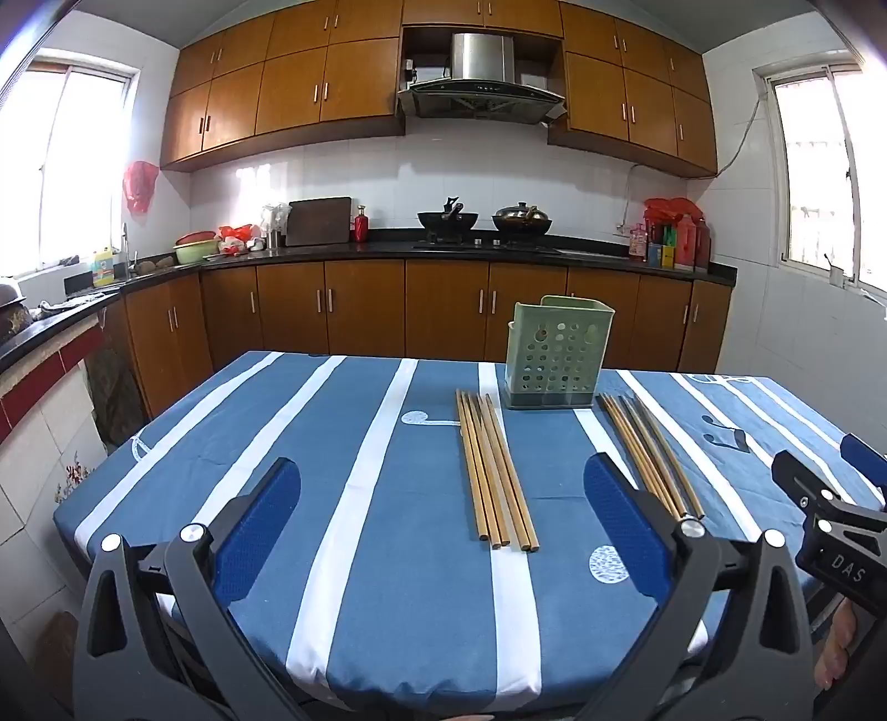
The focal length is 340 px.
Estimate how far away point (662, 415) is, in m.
0.433
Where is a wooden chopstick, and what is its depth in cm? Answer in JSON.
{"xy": [500, 434], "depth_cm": 38.8}
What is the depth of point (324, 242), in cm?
191.4
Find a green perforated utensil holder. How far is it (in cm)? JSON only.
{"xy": [559, 339], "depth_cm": 41.5}
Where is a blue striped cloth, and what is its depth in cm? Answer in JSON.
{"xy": [377, 597], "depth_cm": 19.1}
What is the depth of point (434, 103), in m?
1.494
